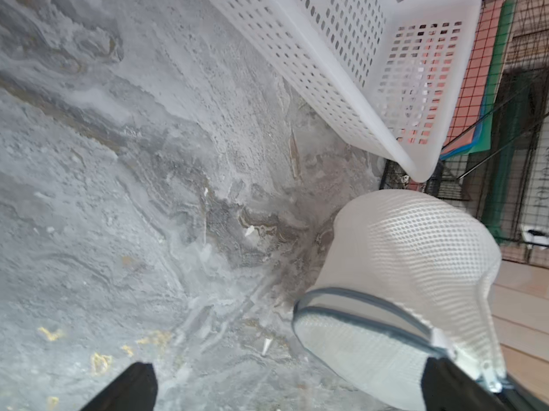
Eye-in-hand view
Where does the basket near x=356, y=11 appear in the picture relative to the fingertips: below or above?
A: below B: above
B: above
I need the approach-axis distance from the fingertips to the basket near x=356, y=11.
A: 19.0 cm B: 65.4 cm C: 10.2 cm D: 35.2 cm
D: 35.2 cm
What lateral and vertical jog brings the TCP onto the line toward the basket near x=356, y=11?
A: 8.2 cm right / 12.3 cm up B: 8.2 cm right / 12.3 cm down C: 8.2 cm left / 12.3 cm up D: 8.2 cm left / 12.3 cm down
A: 8.2 cm right / 12.3 cm up
